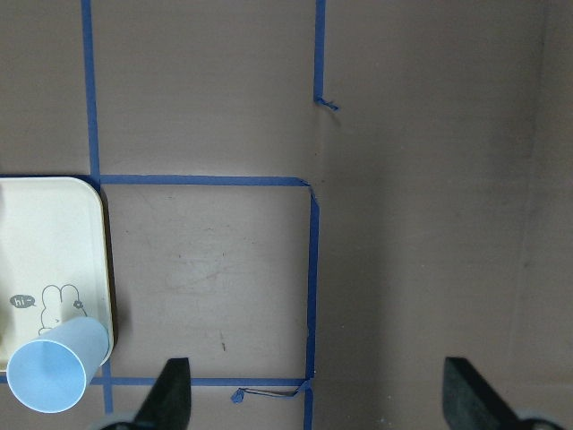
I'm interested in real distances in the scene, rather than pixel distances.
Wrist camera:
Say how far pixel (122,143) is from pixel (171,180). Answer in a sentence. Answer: The distance separating pixel (122,143) and pixel (171,180) is roughly 0.065 meters.
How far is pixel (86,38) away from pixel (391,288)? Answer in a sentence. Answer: Measured point to point, pixel (86,38) and pixel (391,288) are 0.425 meters apart.
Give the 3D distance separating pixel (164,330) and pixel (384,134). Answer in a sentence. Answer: Between pixel (164,330) and pixel (384,134), the distance is 0.333 meters.
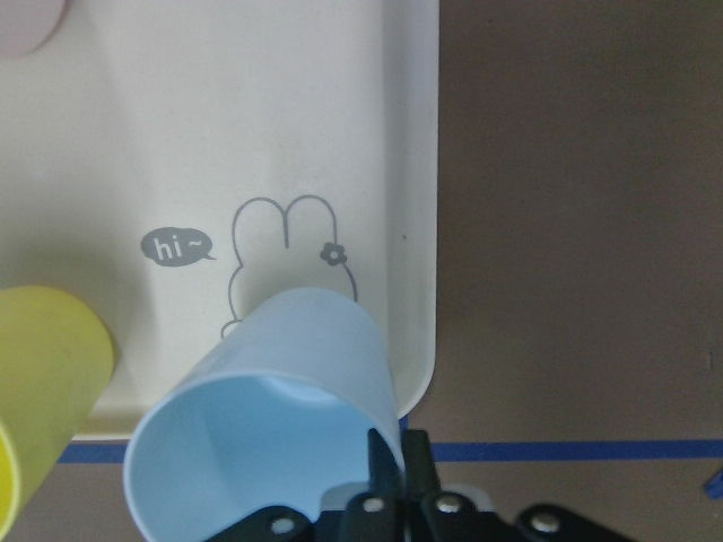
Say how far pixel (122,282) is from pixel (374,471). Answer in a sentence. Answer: The distance separating pixel (122,282) and pixel (374,471) is roughly 0.140 meters.
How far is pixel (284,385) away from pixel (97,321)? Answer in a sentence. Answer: Measured point to point, pixel (284,385) and pixel (97,321) are 0.082 meters apart.
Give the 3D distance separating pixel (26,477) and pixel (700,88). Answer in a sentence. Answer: Between pixel (26,477) and pixel (700,88), the distance is 0.263 meters.
